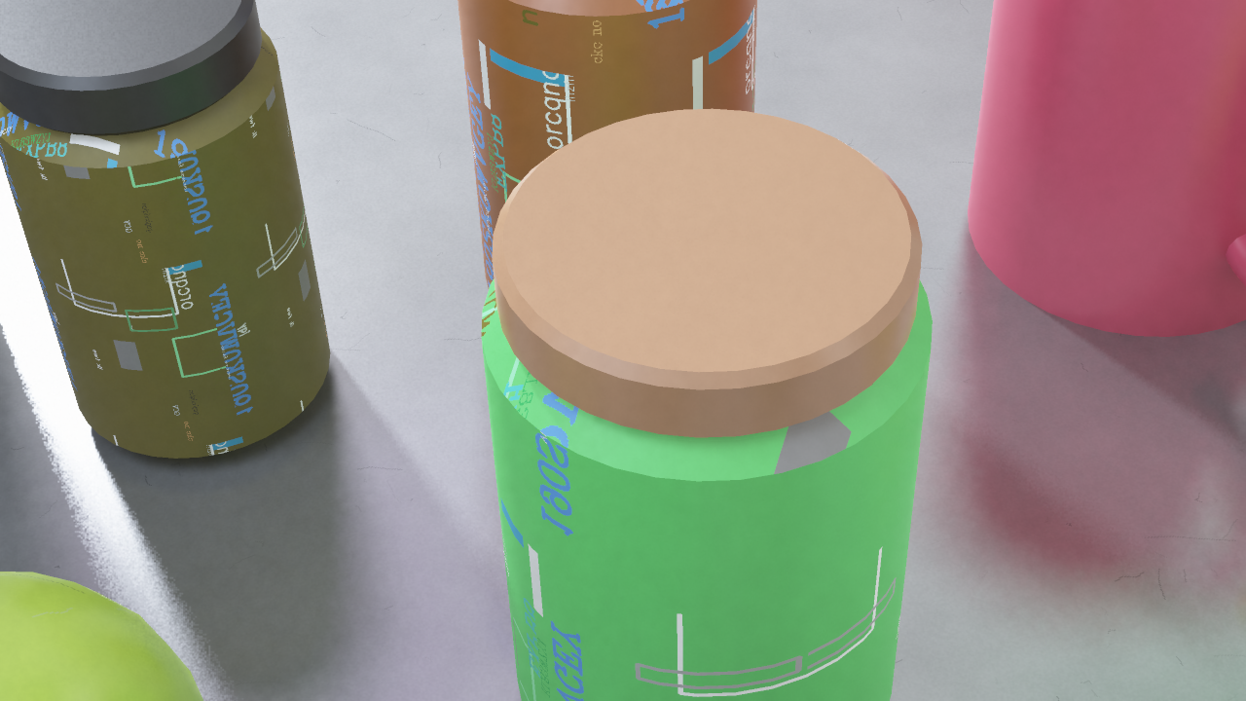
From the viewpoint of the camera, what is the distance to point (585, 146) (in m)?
0.35

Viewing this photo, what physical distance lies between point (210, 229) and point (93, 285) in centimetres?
3.1

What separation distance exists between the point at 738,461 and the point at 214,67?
15.6cm

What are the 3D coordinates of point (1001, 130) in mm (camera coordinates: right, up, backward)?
(96, 56, -489)

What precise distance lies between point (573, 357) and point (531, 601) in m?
0.07

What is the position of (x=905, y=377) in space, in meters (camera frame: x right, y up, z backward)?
(0.049, -0.005, -0.333)

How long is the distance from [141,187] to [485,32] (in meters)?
0.09

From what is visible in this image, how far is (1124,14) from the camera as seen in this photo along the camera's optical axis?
0.44m

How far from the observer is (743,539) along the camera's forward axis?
0.33 m

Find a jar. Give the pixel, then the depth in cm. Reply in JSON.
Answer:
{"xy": [164, 217], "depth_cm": 41.6}

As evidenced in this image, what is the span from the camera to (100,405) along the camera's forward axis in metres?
0.46

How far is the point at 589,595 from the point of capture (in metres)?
0.35

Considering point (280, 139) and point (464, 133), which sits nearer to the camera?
point (280, 139)

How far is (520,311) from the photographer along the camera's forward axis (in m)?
0.32

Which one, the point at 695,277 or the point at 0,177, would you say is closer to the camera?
the point at 695,277

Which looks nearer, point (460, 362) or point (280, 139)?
point (280, 139)

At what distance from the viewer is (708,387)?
0.31 metres

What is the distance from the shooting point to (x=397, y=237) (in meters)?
0.53
